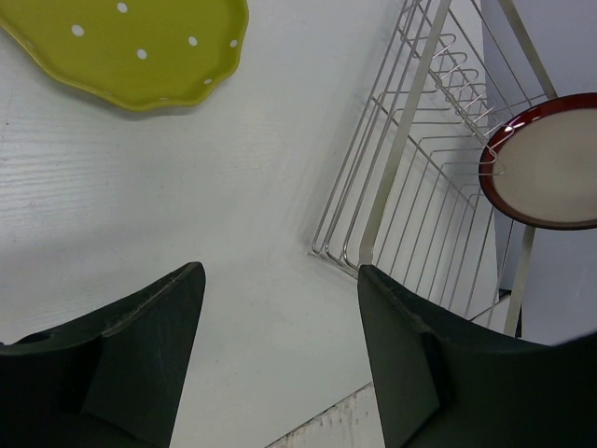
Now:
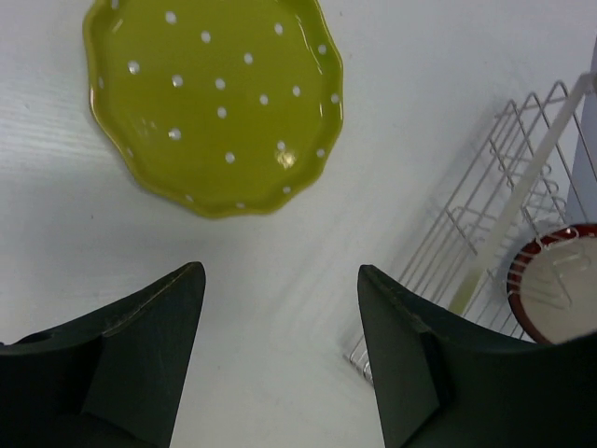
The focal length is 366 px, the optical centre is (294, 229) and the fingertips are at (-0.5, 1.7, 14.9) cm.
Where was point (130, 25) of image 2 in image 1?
out of view
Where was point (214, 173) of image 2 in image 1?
[128, 68]
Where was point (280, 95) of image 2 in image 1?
out of view
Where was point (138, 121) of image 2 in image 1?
[31, 15]
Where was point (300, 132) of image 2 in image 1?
[209, 25]
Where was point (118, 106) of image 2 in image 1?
out of view
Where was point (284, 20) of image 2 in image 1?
out of view
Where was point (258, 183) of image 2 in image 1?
[177, 77]
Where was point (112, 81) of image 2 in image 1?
out of view
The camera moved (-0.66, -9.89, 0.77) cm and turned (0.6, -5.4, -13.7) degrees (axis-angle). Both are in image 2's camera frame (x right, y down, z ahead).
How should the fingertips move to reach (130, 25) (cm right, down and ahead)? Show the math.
Same point in image 1: out of view, so can't triangulate
Estimated depth ≈ 23.3 cm
Right of the camera ≈ -10.7 cm
Down from the camera ≈ -13.2 cm
Offset = (right, down, depth) - fingertips = (-10.7, -13.2, 23.3) - (-0.5, 1.7, 14.9) = (-10.2, -14.9, 8.4) cm
Would closing now pinch that exact spot? no
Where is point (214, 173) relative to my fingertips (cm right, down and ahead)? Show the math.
Same point in image 1: (128, 68)
Lens distortion: small
Without the rotation = (128, 68) rotated by (-0.6, 5.4, 13.7) degrees = (209, 48)
Shift in y = 48 - 173 = -125 px
Pixels from centre = 48 - 229 = -181 px
Depth = (focal length × move down - pixels from centre × move ahead) / shift = (366 × (-9.89) - (-181) × 0.77) / (-125) = (-3619.74 - (-139.37)) / (-125) = -3480.37 / (-125) = 27.8 cm
Right of the camera = (x - centre x) × depth / focal length = (214 - 294) × 27.8 / 366 = -6.1 cm
Down from the camera = (y - centre y) × depth / focal length = (173 - 229) × 27.8 / 366 = -4.3 cm
Offset = (right, down, depth) - fingertips = (-6.1, -4.3, 27.8) - (-0.5, 1.7, 14.9) = (-5.6, -6.0, 12.9) cm
Would closing now pinch that exact spot? no
